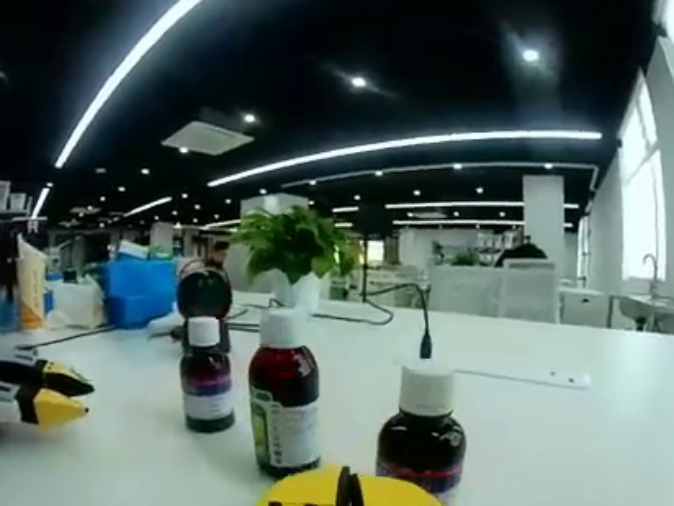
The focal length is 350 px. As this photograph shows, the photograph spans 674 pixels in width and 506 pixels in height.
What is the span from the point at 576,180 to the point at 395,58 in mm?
3747

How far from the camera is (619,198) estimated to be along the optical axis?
321.1 centimetres

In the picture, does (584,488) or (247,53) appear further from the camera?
(247,53)

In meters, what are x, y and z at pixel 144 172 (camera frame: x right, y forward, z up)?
(-3.373, 5.329, 1.512)

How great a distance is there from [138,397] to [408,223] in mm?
5489

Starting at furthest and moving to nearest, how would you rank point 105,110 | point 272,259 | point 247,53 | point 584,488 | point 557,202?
point 557,202, point 105,110, point 247,53, point 272,259, point 584,488

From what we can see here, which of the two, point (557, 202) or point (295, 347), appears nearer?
point (295, 347)

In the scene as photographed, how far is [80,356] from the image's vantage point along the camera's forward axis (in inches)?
17.62

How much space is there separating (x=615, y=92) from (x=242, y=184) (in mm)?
5506

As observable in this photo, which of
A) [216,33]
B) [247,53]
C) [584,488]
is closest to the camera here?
[584,488]

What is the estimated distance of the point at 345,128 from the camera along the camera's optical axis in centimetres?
424.8

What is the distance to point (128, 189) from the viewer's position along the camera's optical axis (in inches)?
226.64

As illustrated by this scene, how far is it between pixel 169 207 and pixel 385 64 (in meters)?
4.51

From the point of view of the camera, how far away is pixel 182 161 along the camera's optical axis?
5104 millimetres

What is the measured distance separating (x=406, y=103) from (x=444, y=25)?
129.8 centimetres

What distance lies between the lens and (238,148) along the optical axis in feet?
15.73

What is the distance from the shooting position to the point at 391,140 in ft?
13.88

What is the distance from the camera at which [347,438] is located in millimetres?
269

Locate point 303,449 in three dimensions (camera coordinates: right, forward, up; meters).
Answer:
(-0.024, 0.204, -0.130)

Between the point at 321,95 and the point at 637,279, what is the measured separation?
149.82 inches

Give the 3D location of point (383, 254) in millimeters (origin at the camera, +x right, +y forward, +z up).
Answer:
(686, 5090, -21)

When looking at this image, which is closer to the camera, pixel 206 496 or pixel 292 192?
pixel 206 496

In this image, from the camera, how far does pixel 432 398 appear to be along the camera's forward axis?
0.503 feet
